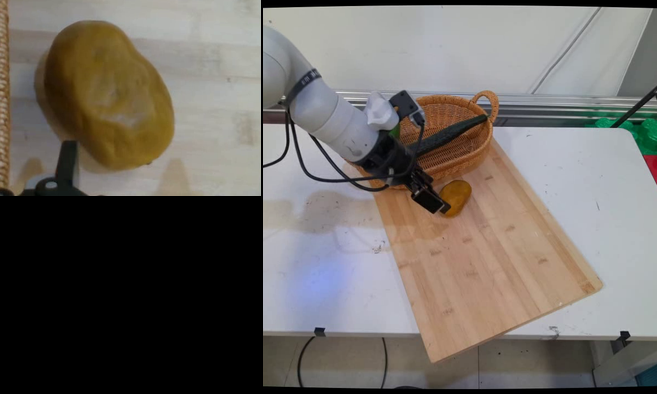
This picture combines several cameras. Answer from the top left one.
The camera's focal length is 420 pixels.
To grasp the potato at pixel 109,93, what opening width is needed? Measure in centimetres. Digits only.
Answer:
9.0
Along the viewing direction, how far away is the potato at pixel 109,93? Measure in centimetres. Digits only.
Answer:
22.4
